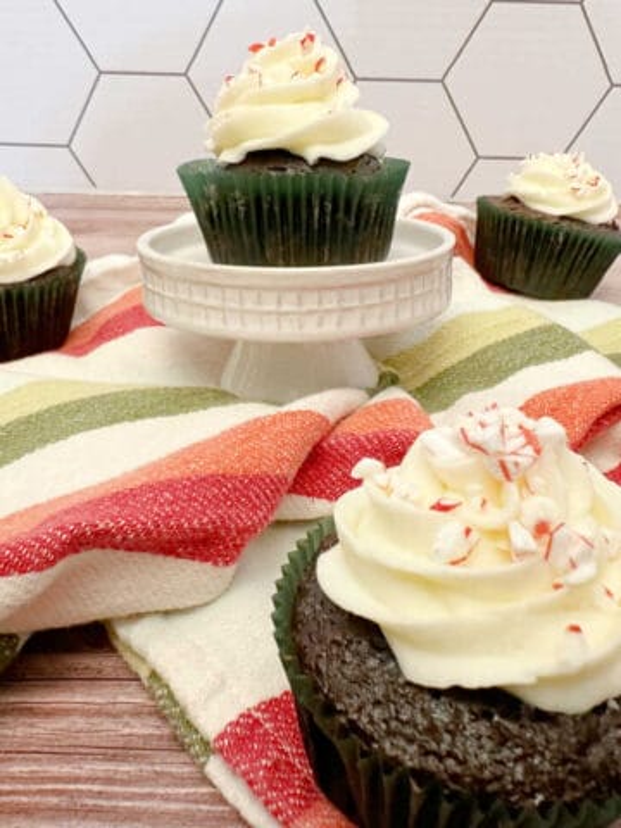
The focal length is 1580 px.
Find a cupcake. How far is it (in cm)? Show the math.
Position in the image: (294, 164)
Opposite edges: (278, 40), (306, 264)
Apparent span = √((306 − 278)² + (264 − 40)²) = 226 px
Real span ≈ 6.7 cm
Distance from the camera = focal length × real span / apparent span = 1580 × 6.7 / 226 = 46.8 cm
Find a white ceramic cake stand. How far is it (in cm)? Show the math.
Position in the image: (294, 307)
Opposite edges: (145, 304), (445, 304)
Apparent span = 445 − 145 = 300 px
Real span ≈ 8.8 cm
Distance from the camera = focal length × real span / apparent span = 1580 × 8.8 / 300 = 46.3 cm
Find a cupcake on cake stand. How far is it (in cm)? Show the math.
Position in the image: (294, 232)
Opposite edges: (290, 35), (297, 397)
Apparent span = √((297 − 290)² + (397 − 35)²) = 362 px
Real span ≈ 10.8 cm
Distance from the camera = focal length × real span / apparent span = 1580 × 10.8 / 362 = 47.1 cm
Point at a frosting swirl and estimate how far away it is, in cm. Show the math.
Position in the image: (292, 106)
Opposite edges: (216, 102), (385, 119)
Apparent span = √((385 − 216)² + (119 − 102)²) = 170 px
Real span ≈ 5.1 cm
Distance from the camera = focal length × real span / apparent span = 1580 × 5.1 / 170 = 47.4 cm
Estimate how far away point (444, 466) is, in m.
0.348
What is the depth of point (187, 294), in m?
0.466
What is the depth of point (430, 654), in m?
0.336
